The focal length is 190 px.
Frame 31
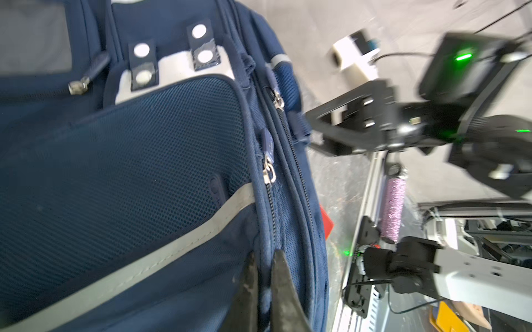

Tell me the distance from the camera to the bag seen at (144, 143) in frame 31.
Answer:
The bag seen at (144, 143) in frame 31 sits about 12.5 cm away.
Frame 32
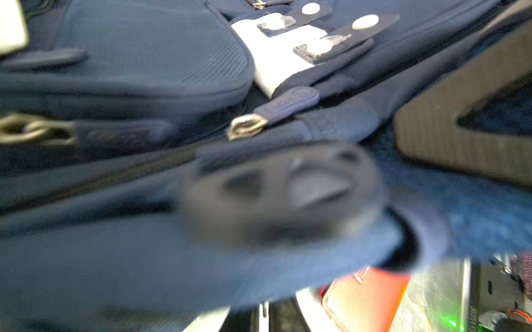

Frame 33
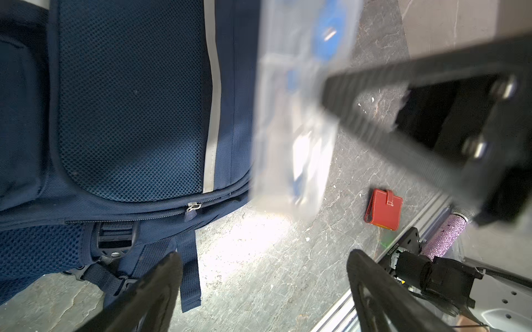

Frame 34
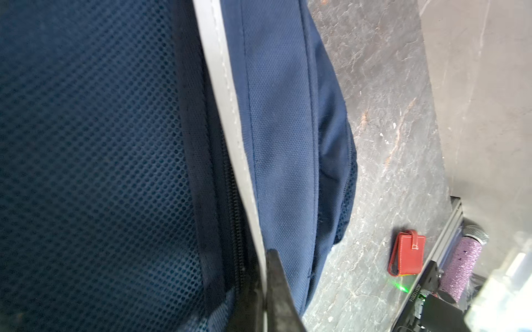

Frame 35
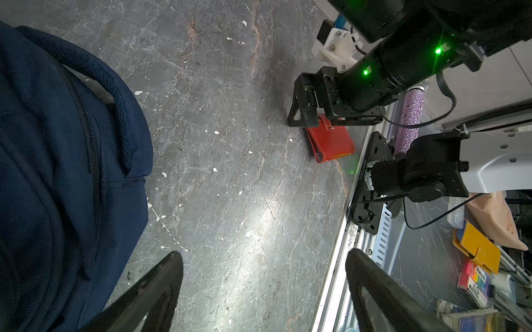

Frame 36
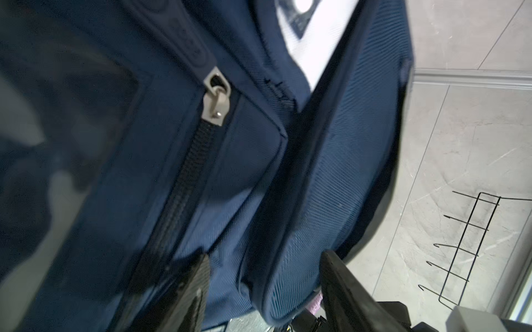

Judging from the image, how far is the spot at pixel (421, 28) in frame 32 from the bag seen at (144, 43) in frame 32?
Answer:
It comes to 13.0 cm.
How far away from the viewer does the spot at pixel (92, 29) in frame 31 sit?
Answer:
17.6 cm from the camera.
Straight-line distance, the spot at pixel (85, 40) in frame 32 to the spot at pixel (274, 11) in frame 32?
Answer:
Looks like 12.0 cm.
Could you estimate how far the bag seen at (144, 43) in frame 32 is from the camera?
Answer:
Looks like 9.3 cm.
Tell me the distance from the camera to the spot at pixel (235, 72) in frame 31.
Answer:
The camera is 14.9 cm from the spot at pixel (235, 72) in frame 31.
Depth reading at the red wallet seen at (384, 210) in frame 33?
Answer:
42.6 cm, roughly.
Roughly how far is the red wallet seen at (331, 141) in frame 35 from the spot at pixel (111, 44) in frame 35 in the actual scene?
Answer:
Roughly 34.8 cm in a straight line.
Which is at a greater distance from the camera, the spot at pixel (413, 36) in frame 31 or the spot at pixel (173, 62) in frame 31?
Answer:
The farther one is the spot at pixel (413, 36) in frame 31.
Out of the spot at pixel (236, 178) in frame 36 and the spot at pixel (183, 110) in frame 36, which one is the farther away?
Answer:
I'd go with the spot at pixel (236, 178) in frame 36.
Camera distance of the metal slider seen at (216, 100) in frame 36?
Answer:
I'd say 7.0 cm.
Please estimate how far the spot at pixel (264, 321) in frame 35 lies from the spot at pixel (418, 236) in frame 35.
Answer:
40.0 cm or so.
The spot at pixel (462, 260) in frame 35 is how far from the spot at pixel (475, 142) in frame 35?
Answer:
Estimated: 46.1 cm.
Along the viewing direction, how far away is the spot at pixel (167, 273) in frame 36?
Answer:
Close to 7.7 cm.
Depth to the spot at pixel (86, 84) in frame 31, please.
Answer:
15.5 cm.
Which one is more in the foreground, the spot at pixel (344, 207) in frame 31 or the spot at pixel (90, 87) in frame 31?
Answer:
Should be the spot at pixel (90, 87) in frame 31.
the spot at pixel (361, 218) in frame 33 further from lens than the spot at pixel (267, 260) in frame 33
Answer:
yes
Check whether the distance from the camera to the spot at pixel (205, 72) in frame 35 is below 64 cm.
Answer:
yes
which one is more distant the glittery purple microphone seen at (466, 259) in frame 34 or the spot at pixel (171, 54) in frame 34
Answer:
The glittery purple microphone seen at (466, 259) in frame 34, it's more distant.
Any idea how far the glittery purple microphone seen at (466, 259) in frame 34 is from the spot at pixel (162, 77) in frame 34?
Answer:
It comes to 74.0 cm.
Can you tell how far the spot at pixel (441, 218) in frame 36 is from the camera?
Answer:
Estimated at 61.4 cm.
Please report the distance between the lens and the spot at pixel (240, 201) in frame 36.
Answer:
It's about 9.7 cm away.
